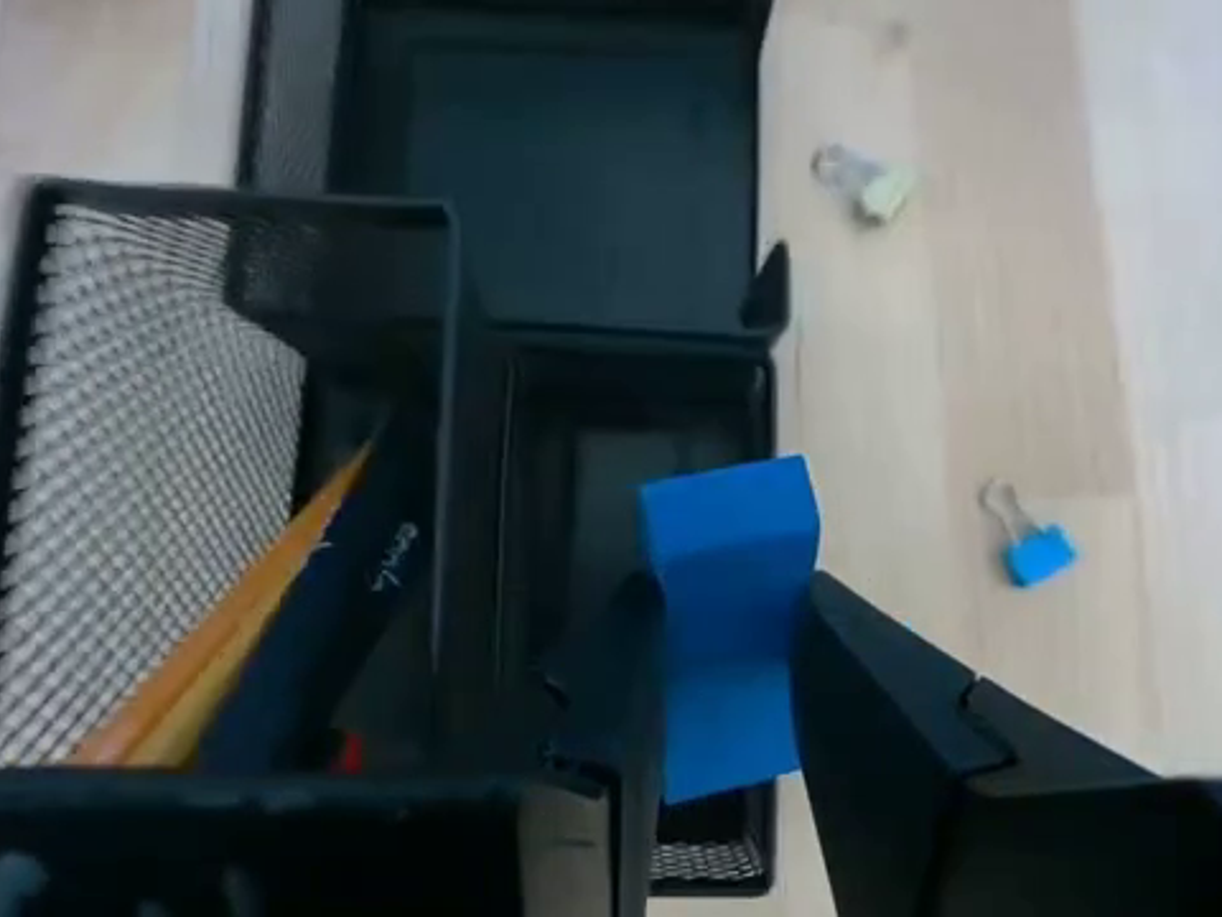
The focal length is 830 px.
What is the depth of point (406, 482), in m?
0.145
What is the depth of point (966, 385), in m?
0.208
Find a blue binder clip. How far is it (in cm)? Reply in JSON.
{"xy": [1039, 551], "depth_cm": 19.8}
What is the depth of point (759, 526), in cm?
9.4
